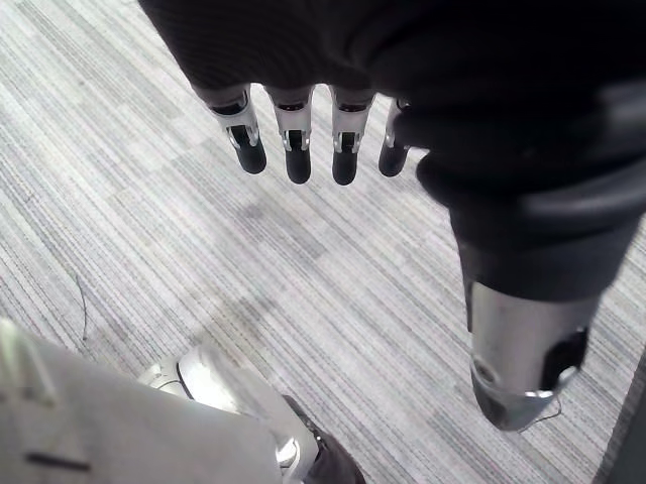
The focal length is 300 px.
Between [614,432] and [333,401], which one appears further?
[614,432]

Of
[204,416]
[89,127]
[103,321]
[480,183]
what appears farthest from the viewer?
[89,127]

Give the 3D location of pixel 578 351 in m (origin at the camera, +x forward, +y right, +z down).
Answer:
(0.079, 0.063, 0.026)

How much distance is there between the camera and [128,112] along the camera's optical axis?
61.1 centimetres

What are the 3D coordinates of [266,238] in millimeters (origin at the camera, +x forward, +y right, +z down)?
(544, -115, -23)

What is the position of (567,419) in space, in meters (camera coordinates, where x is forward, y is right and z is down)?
(0.495, 0.382, 0.273)

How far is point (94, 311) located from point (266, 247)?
0.267 metres

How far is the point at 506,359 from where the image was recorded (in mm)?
85

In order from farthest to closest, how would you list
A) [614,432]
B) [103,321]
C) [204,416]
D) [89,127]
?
[89,127]
[614,432]
[103,321]
[204,416]

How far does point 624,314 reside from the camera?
58.9 centimetres

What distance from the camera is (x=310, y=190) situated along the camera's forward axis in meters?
0.602

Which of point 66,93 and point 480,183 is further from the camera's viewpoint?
point 66,93

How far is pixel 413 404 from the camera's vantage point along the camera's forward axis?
46.5 cm

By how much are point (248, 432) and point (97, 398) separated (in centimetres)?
10.2

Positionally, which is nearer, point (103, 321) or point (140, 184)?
point (103, 321)

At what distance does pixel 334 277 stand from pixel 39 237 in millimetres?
475

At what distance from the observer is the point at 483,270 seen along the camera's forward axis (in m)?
0.074

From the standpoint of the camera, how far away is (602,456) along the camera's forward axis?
0.480m

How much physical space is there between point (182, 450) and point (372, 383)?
0.382 m

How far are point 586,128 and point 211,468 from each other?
0.177 m

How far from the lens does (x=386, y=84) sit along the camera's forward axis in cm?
6.6

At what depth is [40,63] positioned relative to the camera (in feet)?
2.080

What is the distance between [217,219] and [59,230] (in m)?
0.243
